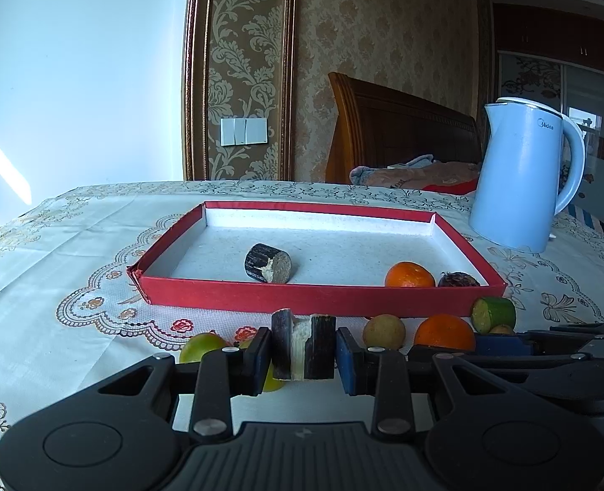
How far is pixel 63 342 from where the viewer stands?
7.37 inches

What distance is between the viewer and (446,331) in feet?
0.582

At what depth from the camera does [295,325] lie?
5.45 inches

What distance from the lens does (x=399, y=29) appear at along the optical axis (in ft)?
4.590

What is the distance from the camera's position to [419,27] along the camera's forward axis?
1.512m

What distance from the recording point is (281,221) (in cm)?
40.7

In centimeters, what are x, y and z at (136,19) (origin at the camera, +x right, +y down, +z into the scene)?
(-48.9, -68.1, 65.4)

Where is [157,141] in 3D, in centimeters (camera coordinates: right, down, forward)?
(-43.7, -31.8, 84.3)

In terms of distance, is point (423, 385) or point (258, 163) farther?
point (258, 163)

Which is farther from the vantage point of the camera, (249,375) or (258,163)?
(258,163)

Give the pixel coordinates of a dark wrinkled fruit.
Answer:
(459, 279)

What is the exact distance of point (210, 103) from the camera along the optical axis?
34.43 inches

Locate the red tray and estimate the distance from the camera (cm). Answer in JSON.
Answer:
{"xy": [319, 297], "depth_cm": 23.3}

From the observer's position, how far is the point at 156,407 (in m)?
0.065

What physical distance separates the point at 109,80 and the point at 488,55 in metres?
3.152

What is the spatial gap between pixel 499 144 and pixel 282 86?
0.836 metres

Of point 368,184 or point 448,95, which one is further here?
point 448,95

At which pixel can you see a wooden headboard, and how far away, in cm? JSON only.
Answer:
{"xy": [390, 123], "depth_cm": 141.2}

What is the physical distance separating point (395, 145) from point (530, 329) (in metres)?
1.367

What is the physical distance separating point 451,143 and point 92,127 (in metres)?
2.066

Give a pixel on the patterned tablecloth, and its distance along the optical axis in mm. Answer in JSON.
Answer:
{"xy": [55, 249], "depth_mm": 333}
